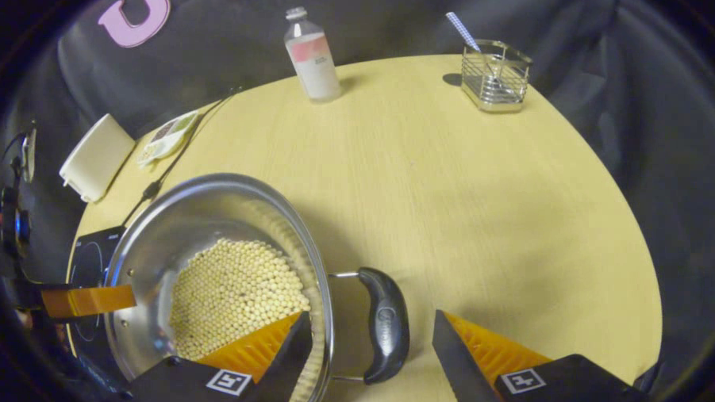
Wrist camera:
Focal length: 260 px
What depth would a depth sensor at the camera report for the bottle at (x=313, y=55) in cm?
32.3 cm.

what is distance of the point at (x=189, y=193) to the camera
Use cm.
21.1 cm.

how far is it the pot at (x=182, y=235) to the point at (x=287, y=166)
Use cm.
16.5 cm.

Please compare the point at (x=243, y=143) and the pot at (x=182, y=235) and say which is nearer to the camera.
The pot at (x=182, y=235).

Looking at this photo, what's the depth of the point at (x=392, y=209) in cm?
24.9 cm.

What distance separates the point at (x=398, y=285) from the camera in cm?
20.0 cm.

